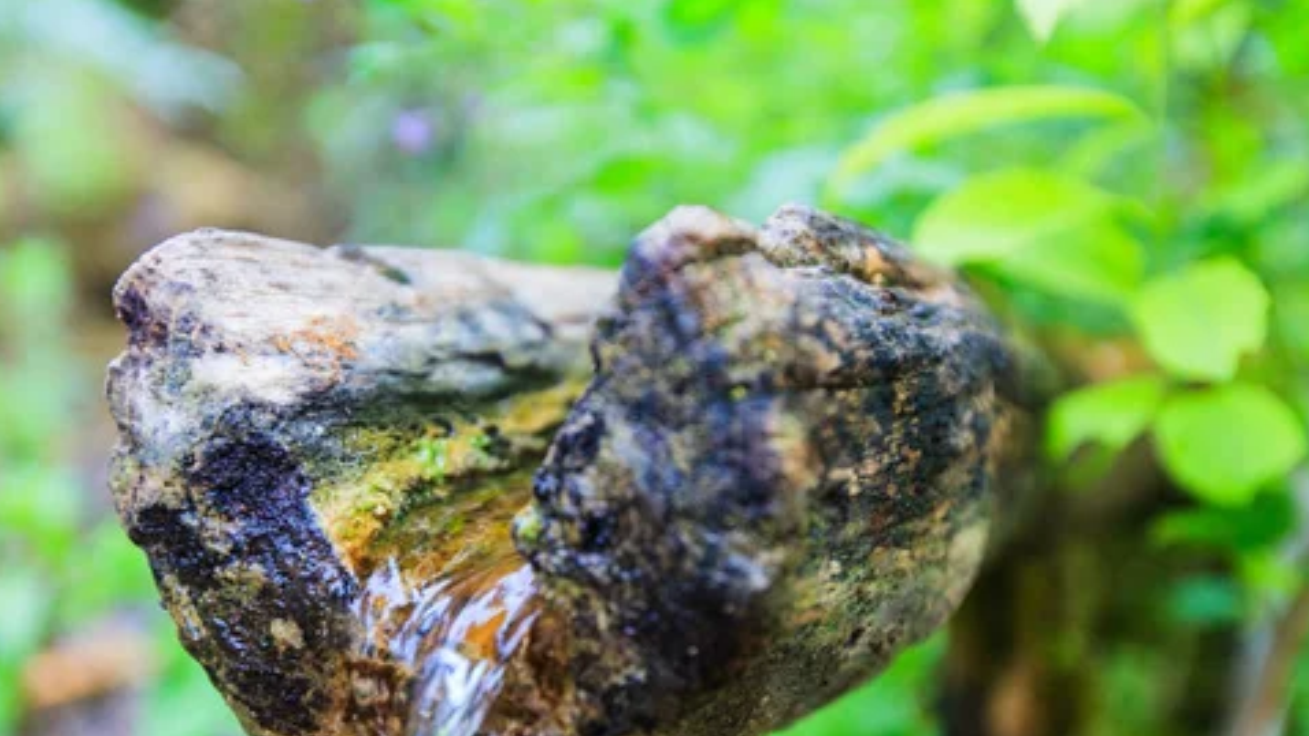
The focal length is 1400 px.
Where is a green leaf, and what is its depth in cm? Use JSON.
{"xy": [976, 119], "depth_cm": 28.7}
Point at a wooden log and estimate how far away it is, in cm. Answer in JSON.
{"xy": [562, 463], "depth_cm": 23.5}
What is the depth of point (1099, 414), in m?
0.318
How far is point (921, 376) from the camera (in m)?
0.248
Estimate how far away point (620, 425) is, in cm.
22.7
